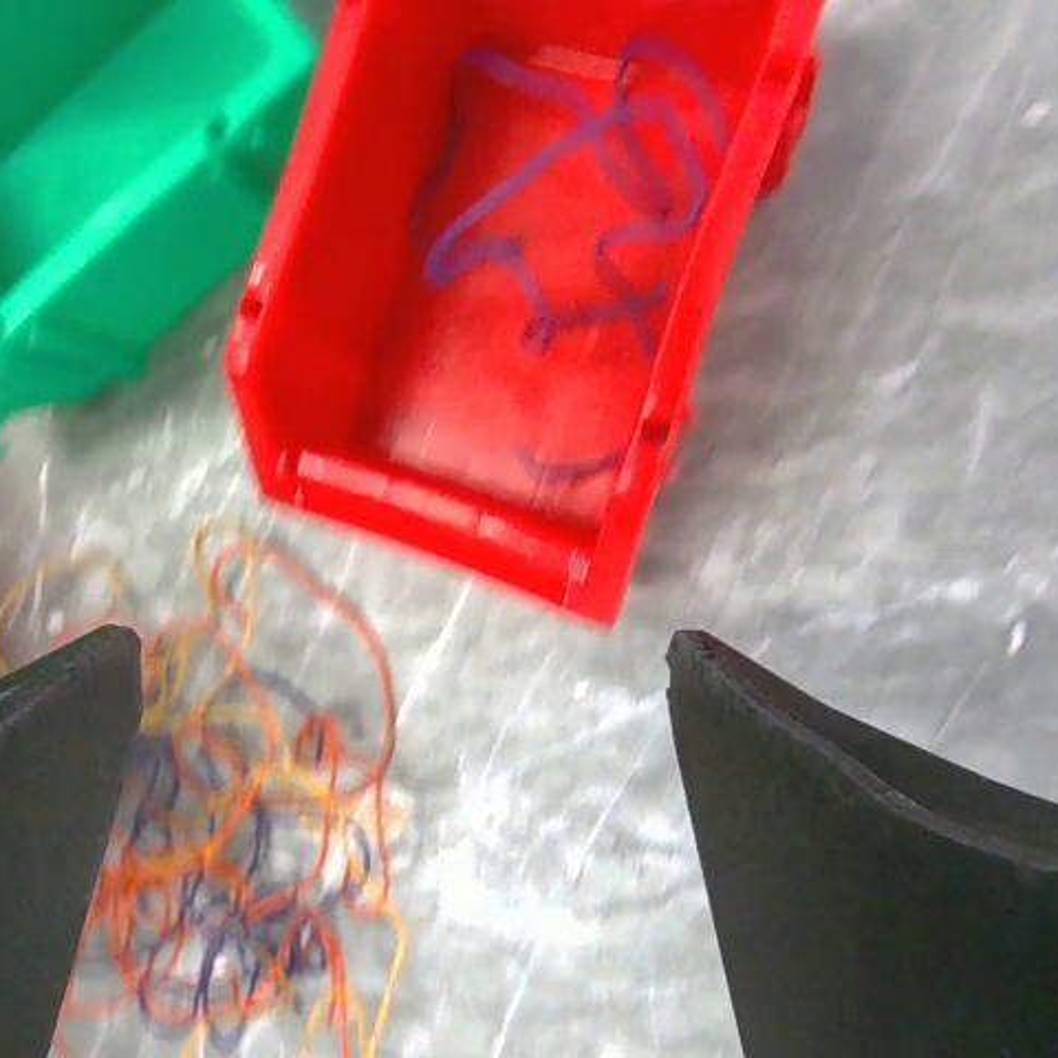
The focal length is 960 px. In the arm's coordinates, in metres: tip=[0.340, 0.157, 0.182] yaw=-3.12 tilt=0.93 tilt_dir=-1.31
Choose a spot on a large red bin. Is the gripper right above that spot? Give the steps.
Large red bin: at (415, 417)
Going straight down, the gripper lands at: (557, 598)
Offset right in the picture ≈ -0.055 m
Offset up in the picture ≈ 0.059 m
Picture right, in the arm's axes = (cos(yaw), sin(yaw)) = (cos(-3.12), sin(-3.12)) = (-1.000, -0.022)
Picture up, in the arm's axes = (-sin(yaw), cos(yaw)) = (0.022, -1.000)
Move = offset right × picture right + offset up × picture up = -0.055 × (-1.000, -0.022) + 0.059 × (0.022, -1.000) = (0.056, -0.058) m
Goal = tip + move = (0.340, 0.157) + (0.056, -0.058) = (0.396, 0.099) m
Length of the move = √(0.056² + (-0.058)²) = 0.081 m
Lined up (within 0.02 m)? 0.081 ≥ 0.02, so no
